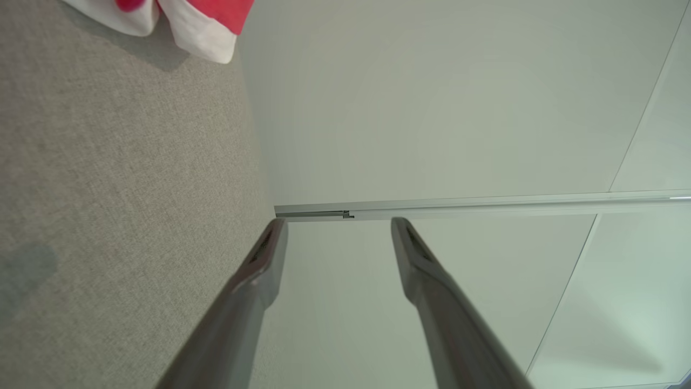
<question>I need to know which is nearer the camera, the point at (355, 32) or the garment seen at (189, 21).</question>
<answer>The garment seen at (189, 21)</answer>
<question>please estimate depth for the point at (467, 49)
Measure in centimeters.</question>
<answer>56.9 centimeters</answer>
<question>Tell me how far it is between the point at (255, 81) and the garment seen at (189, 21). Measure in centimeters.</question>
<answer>51.7 centimeters</answer>
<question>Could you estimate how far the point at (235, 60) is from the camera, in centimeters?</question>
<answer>33.0 centimeters</answer>
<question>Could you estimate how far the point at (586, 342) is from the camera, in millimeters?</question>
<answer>1023 millimeters</answer>
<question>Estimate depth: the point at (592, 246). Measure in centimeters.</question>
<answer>80.5 centimeters</answer>
